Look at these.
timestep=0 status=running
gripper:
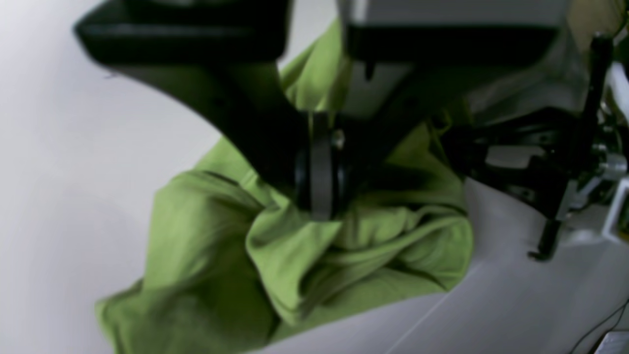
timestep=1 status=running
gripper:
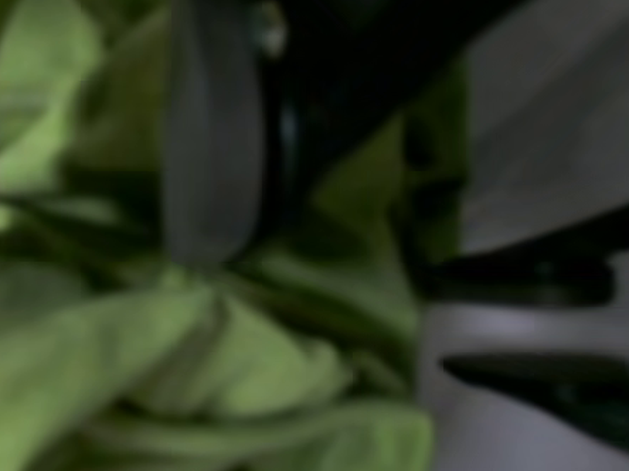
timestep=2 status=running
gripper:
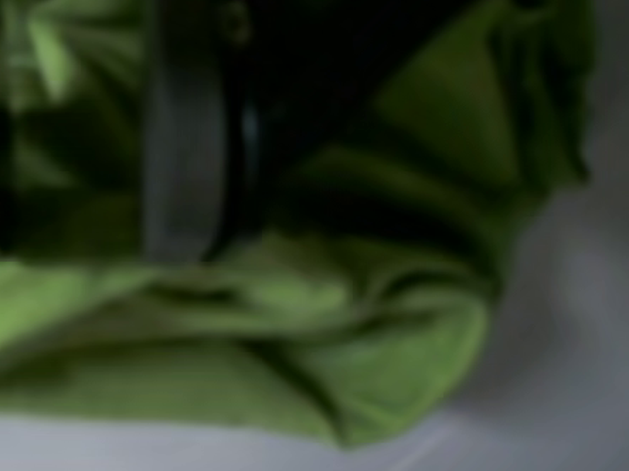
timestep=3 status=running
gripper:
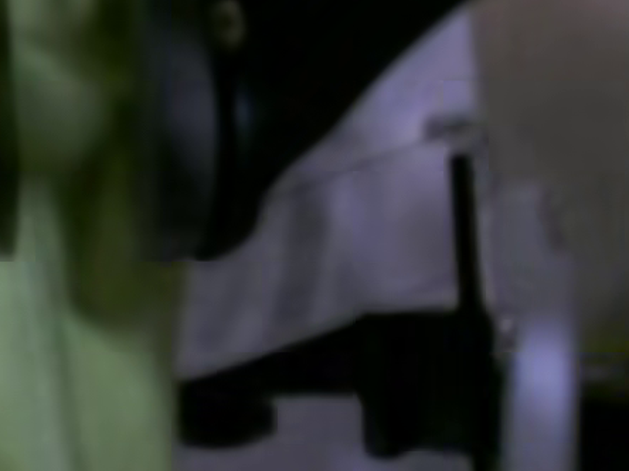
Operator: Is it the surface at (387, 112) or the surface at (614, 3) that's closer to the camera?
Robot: surface at (387, 112)
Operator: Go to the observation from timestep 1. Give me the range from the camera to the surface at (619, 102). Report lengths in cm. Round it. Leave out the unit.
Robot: 32
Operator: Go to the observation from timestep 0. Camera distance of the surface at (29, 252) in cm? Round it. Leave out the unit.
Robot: 19
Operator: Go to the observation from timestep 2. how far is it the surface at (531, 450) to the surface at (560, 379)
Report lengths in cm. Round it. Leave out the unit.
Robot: 3
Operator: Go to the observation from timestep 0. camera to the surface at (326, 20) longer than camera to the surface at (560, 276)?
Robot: no
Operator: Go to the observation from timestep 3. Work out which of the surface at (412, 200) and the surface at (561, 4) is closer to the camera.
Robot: surface at (412, 200)
